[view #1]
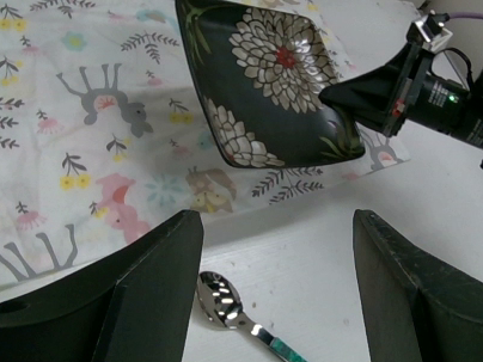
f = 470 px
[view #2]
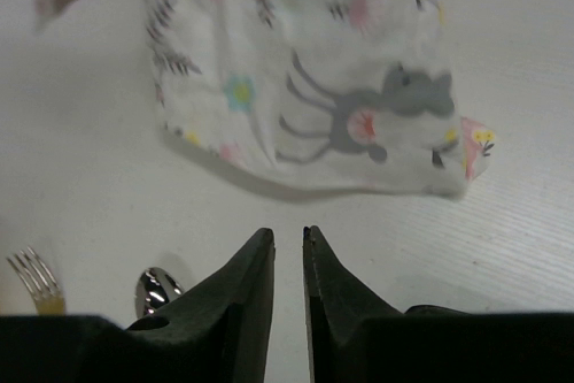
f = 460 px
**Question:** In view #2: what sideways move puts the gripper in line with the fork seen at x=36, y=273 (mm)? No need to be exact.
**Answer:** left by 206

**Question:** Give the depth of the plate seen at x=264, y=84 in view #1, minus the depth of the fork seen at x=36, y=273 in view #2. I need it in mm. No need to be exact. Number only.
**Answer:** 135

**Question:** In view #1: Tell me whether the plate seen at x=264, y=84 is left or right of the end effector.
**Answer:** left

